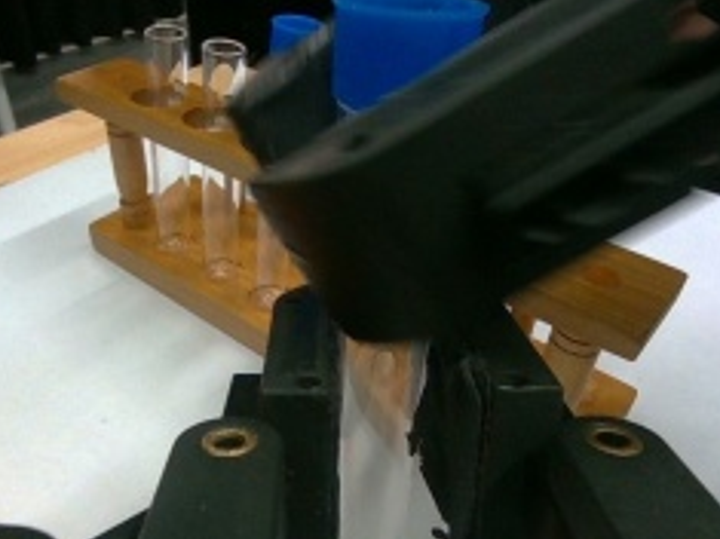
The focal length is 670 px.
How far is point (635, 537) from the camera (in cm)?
5.8
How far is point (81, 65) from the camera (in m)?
2.129
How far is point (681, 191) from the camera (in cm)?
6.2
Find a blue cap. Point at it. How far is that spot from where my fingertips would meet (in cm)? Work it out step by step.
Where the fingertips would meet: at (375, 361), depth ≈ 11.4 cm
Blue cap: at (405, 26), depth ≈ 5.8 cm
Forward = object depth - fingertip depth = 5.8 - 11.4 = -5.6 cm
Right of the fingertips ≈ -0.2 cm
Down from the fingertips ≈ -3.3 cm
Distance = sqrt(forward^2 + right^2 + down^2) = sqrt((-5.6)^2 + (-0.2)^2 + (-3.3)^2) = 6.5 cm
